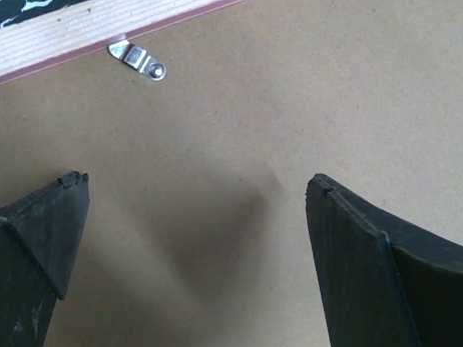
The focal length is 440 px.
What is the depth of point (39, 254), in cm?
10.9
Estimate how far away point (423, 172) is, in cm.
18.9
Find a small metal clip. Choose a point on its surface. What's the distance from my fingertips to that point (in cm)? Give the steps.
Where the fingertips would meet: pixel (193, 183), depth ≈ 14.9 cm
Small metal clip: pixel (125, 51), depth ≈ 16.2 cm
Forward = object depth − fingertip depth = 16.2 − 14.9 = 1.3 cm
Right of the fingertips ≈ -2.6 cm
Down from the fingertips ≈ -4.7 cm
Straight-line distance = √(forward² + right² + down²) = √(1.3² + (-2.6)² + (-4.7)²) = 5.5 cm
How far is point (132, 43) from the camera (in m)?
0.164
